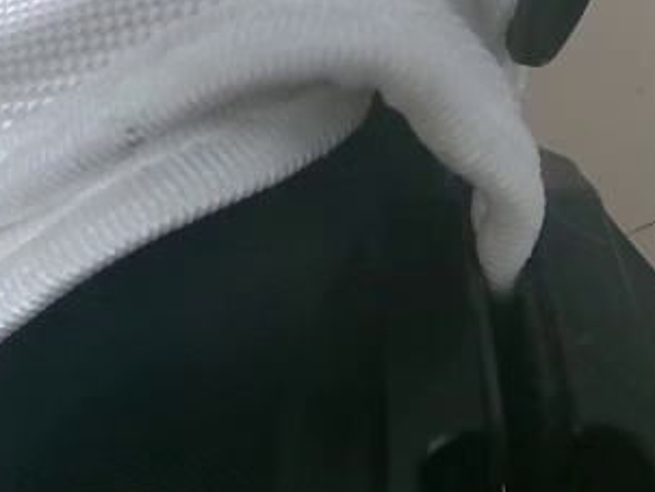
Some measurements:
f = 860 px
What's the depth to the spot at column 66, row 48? 6.7 centimeters
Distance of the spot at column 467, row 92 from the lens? 6.2 centimeters
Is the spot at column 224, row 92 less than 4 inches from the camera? Yes
